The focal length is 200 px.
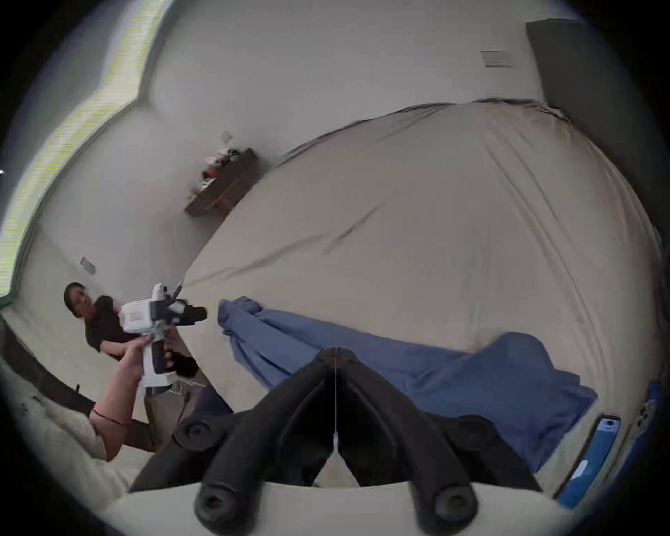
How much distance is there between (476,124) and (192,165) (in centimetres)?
270.7

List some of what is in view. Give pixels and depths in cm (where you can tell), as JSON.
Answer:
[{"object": "phone", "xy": [595, 454]}, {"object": "shirt", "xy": [416, 367], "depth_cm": 22.0}]

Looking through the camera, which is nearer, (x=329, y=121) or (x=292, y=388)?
(x=292, y=388)

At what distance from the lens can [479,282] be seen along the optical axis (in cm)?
24.6

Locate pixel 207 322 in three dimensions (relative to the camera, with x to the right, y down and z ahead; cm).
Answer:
(-41.1, 17.5, 54.0)

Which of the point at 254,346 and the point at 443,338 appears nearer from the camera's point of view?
the point at 443,338

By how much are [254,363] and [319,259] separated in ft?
0.86

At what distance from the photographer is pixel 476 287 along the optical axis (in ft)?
0.80

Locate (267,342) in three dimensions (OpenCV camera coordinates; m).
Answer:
(-0.125, 0.139, 0.342)

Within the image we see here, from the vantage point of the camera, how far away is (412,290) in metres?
0.30

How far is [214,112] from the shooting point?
48.09 inches

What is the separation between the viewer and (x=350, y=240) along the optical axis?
0.43m

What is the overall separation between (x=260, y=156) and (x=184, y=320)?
1766 millimetres

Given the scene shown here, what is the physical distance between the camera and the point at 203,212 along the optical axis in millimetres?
2023

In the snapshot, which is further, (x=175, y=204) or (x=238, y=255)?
(x=175, y=204)

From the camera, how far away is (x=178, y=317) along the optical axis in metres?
0.33

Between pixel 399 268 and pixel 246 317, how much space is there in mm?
334

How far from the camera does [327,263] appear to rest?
1.403 ft
